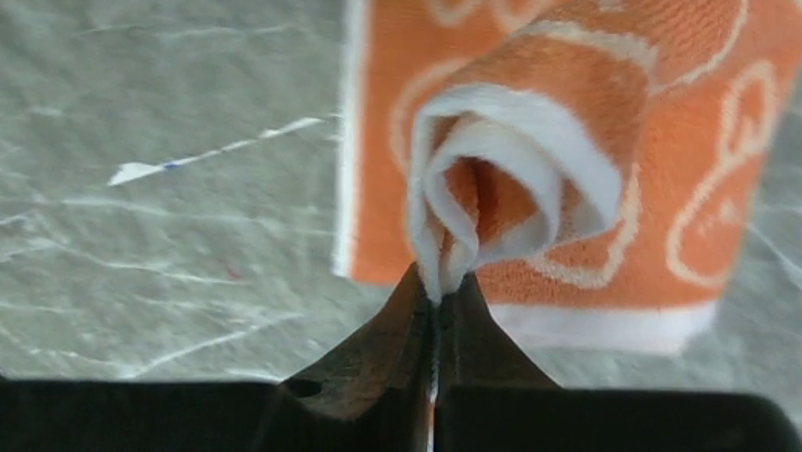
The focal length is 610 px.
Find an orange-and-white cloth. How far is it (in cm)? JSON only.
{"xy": [565, 101], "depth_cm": 11.9}
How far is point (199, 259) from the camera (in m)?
0.242
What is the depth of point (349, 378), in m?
0.077
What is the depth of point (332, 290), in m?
0.247
